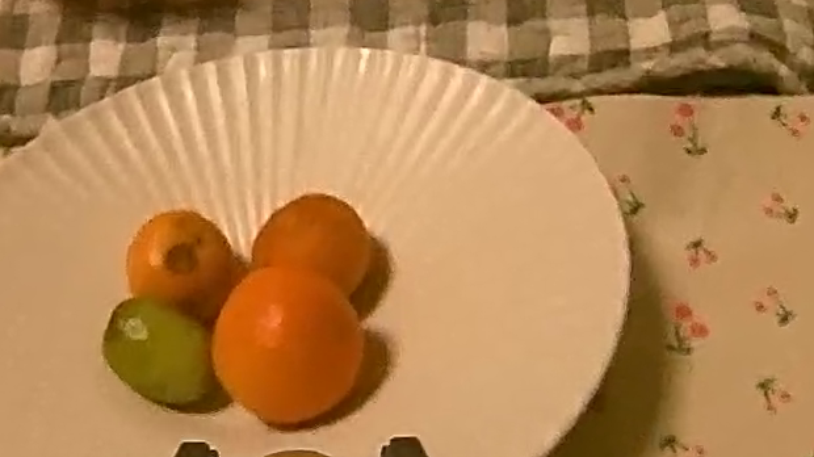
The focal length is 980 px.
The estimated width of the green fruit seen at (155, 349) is 3.5 centimetres.
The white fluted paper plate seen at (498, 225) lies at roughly 28.9 centimetres from the camera.
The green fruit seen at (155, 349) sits 27.6 centimetres from the camera.
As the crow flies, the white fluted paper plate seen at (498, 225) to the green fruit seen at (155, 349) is 10.7 centimetres.
